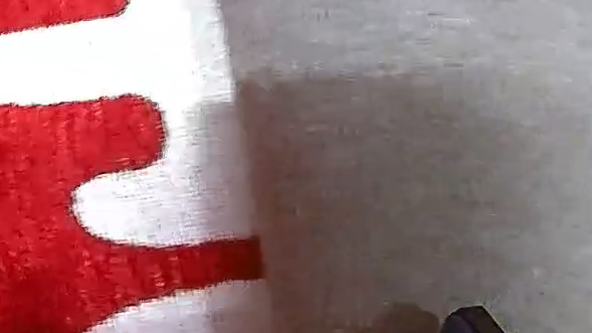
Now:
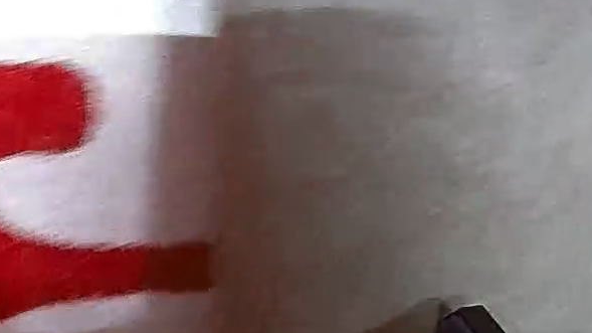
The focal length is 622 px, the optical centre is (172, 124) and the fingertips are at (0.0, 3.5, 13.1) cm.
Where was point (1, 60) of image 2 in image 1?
[76, 99]
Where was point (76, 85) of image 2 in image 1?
[142, 111]
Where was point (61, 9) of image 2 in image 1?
[121, 50]
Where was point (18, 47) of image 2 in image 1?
[88, 87]
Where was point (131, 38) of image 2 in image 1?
[181, 64]
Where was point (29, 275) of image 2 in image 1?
[123, 278]
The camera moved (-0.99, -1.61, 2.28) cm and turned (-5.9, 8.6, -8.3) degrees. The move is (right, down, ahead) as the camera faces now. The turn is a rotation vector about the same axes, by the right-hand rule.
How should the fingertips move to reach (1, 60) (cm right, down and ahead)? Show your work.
In image 1: (76, 99)
Lens distortion: small
Corrected for the turn = (76, 99) rotated by (5.9, -8.6, 8.3) degrees = (-14, 11)
Disparity in y = 11 - 60 = -49 px
Pixels from centre = 11 - 124 = -113 px
Depth = (focal length * move down - pixels from centre * move ahead) / disparity = (622 * (-1.61) - (-113) * 2.28) / (-49) = (-1001.42 - (-257.64)) / (-49) = -743.78 / (-49) = 15.2 cm
Right of the camera ~ -4.3 cm
Down from the camera ~ -1.6 cm
From the fingertips = (right, down, depth) - fingertips = (-4.3, -1.6, 15.2) - (0.0, 3.5, 13.1) = (-4.3, -5.1, 2.1) cm
If I closed now, would that point be between the fingertips? no
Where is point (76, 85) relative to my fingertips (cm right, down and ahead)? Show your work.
In image 1: (142, 111)
Lens distortion: small
Corrected for the turn = (142, 111) rotated by (5.9, -8.6, 8.3) degrees = (54, 35)
Disparity in y = 35 - 85 = -50 px
Pixels from centre = 35 - 124 = -89 px
Depth = (focal length * move down - pixels from centre * move ahead) / disparity = (622 * (-1.61) - (-89) * 2.28) / (-50) = (-1001.42 - (-202.92)) / (-50) = -798.5 / (-50) = 16.0 cm
Right of the camera = (x - centre x) * depth / focal length = (76 - 172) * 16.0 / 622 = -2.5 cm
Down from the camera = (y - centre y) * depth / focal length = (85 - 124) * 16.0 / 622 = -1.0 cm
From the fingertips = (right, down, depth) - fingertips = (-2.5, -1.0, 16.0) - (0.0, 3.5, 13.1) = (-2.5, -4.5, 2.9) cm
If I closed now, would that point be between the fingertips? no
